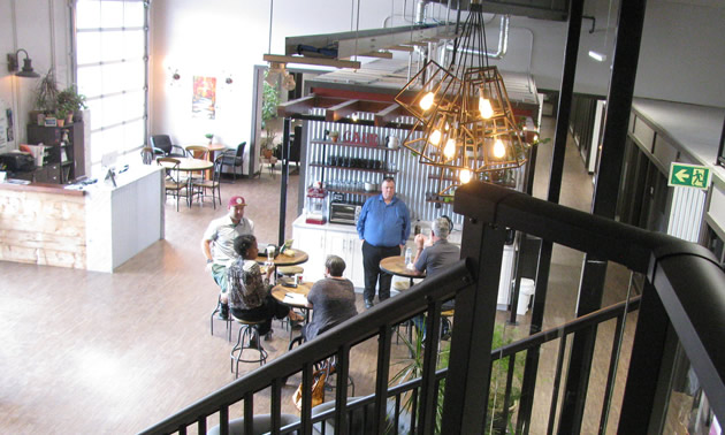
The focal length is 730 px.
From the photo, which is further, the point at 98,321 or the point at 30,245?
the point at 30,245

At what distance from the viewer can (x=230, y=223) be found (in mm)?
7883

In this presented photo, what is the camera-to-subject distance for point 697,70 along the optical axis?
41.0 ft

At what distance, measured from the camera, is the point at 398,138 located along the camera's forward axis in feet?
31.7

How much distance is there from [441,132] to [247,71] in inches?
462

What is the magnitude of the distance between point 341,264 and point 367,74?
3754mm

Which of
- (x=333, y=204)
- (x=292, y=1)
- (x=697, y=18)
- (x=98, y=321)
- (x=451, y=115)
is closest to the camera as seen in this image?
(x=451, y=115)

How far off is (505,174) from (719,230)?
3057 millimetres

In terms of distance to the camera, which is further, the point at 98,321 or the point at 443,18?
the point at 443,18

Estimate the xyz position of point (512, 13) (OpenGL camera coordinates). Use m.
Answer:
(2.18, 2.97, -10.63)

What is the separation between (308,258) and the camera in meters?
9.29

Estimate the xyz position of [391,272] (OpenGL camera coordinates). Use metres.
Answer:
(0.32, -0.59, -7.92)

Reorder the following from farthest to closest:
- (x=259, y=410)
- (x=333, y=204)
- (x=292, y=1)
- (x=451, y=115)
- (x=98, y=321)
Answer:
(x=292, y=1) > (x=333, y=204) > (x=98, y=321) > (x=259, y=410) > (x=451, y=115)

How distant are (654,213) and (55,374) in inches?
320

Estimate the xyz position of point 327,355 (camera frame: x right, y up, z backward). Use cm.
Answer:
(-8, -29, -156)

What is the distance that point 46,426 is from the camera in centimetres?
596

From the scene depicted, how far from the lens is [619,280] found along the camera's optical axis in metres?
1.25

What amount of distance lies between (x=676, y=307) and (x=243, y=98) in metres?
15.0

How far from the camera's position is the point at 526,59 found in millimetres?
13219

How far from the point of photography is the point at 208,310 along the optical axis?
27.7 feet

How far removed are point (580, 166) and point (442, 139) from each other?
17.4 meters

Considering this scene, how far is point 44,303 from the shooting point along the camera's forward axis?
329 inches
